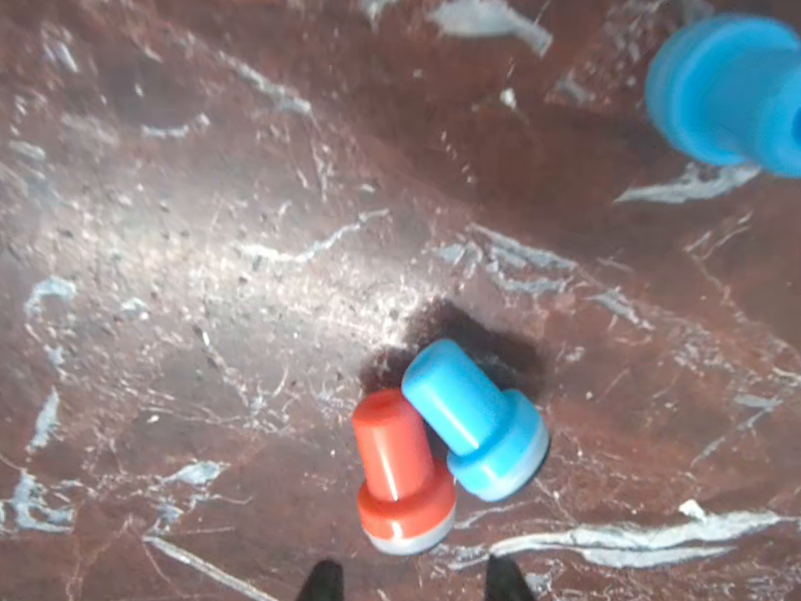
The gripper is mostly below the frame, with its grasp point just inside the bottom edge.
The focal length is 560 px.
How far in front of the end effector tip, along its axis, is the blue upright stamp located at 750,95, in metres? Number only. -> 0.034
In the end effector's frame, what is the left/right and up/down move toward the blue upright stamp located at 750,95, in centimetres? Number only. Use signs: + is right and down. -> [+5.6, -7.0]
